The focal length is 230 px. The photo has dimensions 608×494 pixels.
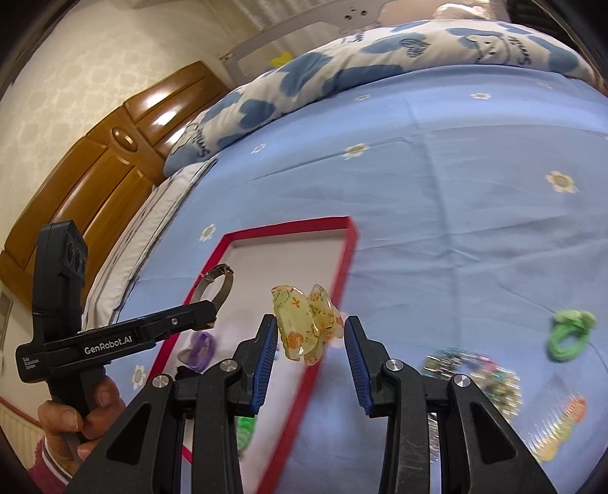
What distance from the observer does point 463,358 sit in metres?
0.133

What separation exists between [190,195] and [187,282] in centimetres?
43.8

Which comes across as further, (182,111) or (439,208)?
(182,111)

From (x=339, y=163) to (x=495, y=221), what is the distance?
0.262m

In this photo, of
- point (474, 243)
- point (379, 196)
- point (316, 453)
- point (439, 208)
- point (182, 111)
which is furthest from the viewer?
point (182, 111)

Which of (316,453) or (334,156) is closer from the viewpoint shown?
(316,453)

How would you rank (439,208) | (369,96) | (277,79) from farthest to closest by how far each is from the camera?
1. (277,79)
2. (369,96)
3. (439,208)

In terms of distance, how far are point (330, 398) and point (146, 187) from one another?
1180mm

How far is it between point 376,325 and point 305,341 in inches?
3.58

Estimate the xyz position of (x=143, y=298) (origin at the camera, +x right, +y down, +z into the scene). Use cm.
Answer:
(-38.3, 8.6, 43.6)

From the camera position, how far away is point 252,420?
170 mm

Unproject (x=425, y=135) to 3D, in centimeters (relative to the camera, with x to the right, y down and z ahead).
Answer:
(18.9, -20.4, 30.7)

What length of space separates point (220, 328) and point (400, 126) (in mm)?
438

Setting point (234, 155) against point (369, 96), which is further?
point (234, 155)

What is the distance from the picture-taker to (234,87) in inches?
52.28

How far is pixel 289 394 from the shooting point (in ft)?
0.586

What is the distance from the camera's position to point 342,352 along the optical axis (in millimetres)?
185

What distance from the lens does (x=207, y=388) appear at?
60 mm

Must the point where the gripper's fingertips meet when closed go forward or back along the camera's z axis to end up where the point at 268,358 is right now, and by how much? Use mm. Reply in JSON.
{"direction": "back", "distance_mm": 41}

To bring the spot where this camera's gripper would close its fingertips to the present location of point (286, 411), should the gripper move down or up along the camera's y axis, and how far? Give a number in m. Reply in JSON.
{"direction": "down", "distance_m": 0.091}

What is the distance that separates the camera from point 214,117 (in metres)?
0.786

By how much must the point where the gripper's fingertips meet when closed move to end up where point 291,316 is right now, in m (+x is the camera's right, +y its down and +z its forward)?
(-0.011, -0.006, -0.004)

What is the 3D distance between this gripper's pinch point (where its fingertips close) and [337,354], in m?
0.074

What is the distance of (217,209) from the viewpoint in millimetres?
487

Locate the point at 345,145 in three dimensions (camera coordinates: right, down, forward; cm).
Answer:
(6.7, -21.3, 39.3)

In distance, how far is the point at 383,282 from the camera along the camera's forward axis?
0.684 feet

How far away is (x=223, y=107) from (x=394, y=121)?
0.760m
